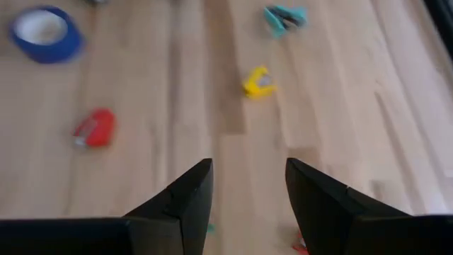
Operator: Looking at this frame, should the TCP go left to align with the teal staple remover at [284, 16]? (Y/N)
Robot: N
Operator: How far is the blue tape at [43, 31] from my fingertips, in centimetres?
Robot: 31.2 cm
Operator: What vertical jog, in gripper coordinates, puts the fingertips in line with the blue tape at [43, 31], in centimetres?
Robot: up by 6.8 cm
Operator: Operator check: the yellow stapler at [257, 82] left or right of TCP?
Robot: right
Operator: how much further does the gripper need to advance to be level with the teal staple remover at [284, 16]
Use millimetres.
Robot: 250 mm
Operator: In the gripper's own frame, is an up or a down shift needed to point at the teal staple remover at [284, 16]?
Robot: up
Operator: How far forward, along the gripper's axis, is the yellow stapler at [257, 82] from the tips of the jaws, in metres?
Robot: 0.177 m
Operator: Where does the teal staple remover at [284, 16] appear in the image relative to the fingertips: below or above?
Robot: above
